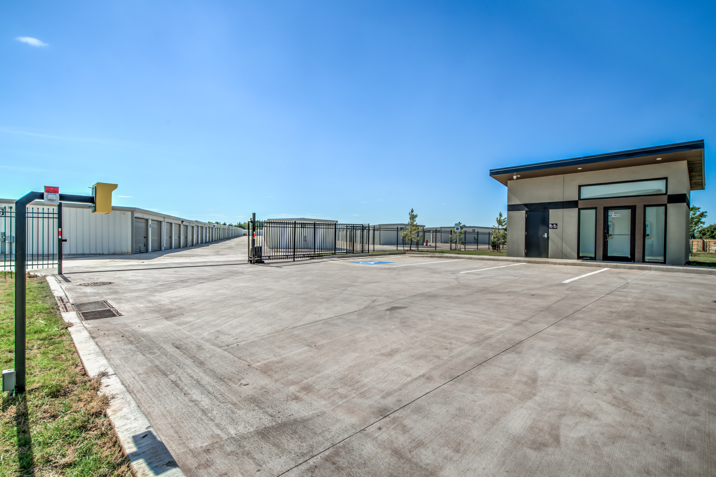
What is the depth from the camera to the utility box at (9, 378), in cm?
296.1
